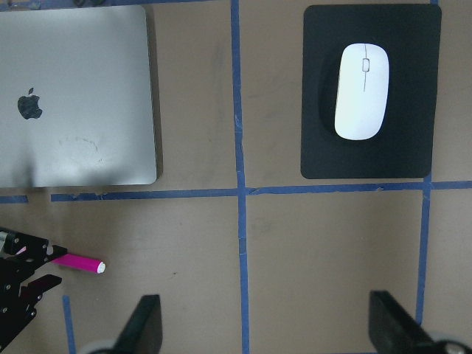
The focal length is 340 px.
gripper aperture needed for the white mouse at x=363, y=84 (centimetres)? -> 5.7 cm
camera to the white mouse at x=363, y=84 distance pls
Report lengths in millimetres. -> 398 mm
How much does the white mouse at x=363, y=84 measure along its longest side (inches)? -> 4.4 in
